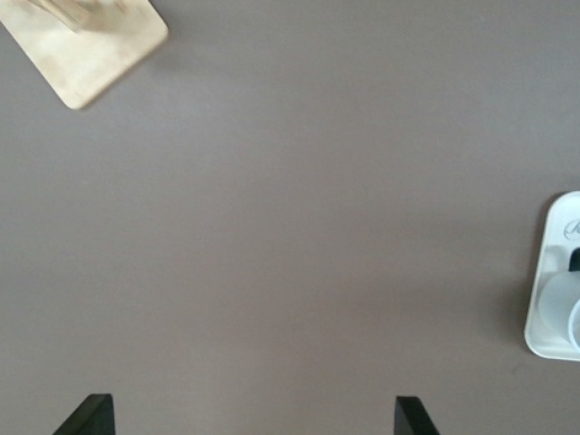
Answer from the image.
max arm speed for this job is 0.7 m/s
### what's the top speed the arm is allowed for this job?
0.7 m/s

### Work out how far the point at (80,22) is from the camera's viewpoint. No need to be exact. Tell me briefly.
Looks like 562 millimeters.

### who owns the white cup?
can't tell from the photo

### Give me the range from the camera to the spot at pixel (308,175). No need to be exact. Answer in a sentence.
The camera is 609 millimeters from the spot at pixel (308,175).

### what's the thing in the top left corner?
a light wooden board with a wooden post on it

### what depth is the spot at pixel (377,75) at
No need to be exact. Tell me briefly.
Looks like 592 millimeters.

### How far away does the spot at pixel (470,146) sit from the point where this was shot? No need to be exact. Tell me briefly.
About 599 millimeters from the camera.

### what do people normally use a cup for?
drinking from

